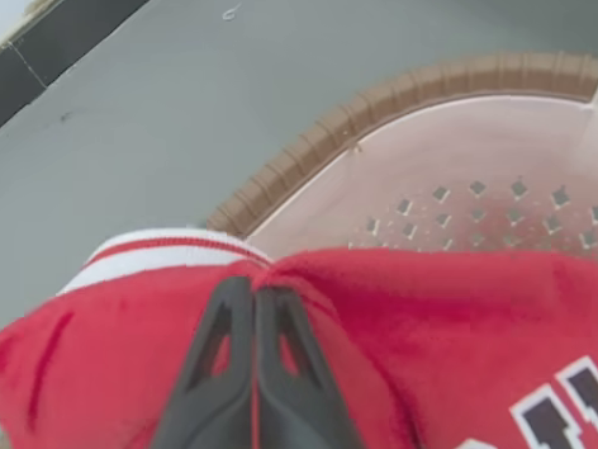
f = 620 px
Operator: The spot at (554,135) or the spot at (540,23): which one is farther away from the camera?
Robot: The spot at (540,23) is deeper.
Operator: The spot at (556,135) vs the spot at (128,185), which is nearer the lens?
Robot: The spot at (556,135).
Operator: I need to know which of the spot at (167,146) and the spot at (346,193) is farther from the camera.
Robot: Farther: the spot at (167,146)
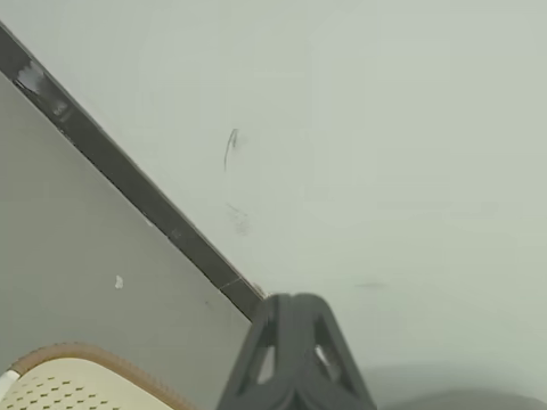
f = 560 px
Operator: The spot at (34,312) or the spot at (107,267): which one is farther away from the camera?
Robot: The spot at (107,267) is deeper.
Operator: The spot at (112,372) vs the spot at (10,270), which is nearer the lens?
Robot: The spot at (112,372).
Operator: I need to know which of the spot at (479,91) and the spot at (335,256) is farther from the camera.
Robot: Farther: the spot at (335,256)
